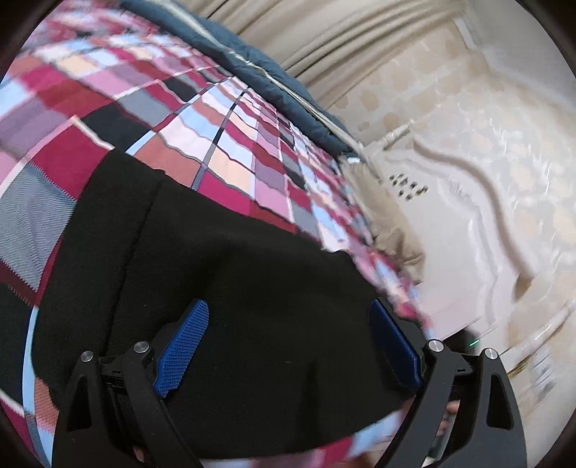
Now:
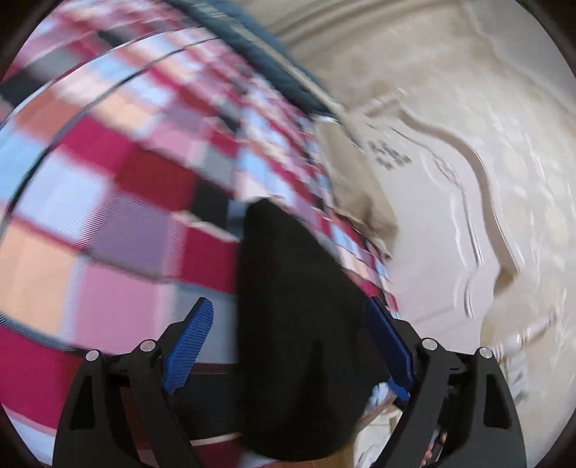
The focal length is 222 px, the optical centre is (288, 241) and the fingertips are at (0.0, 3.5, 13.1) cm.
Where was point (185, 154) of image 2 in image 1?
[286, 211]
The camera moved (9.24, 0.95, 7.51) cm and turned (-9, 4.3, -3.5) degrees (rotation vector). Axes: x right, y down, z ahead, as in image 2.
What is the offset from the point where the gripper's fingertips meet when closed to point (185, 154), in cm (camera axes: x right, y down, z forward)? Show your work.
Same point in image 1: (286, 211)
Lens distortion: too large to triangulate
Depth by eye ≈ 21.5 cm
Right of the camera ≈ -11.4 cm
Down from the camera ≈ -9.7 cm
Offset = (right, down, depth) − fingertips = (-11.4, -9.7, 21.5) − (0.0, 3.5, 13.1) = (-11.4, -13.2, 8.4) cm
Between the fingers? no
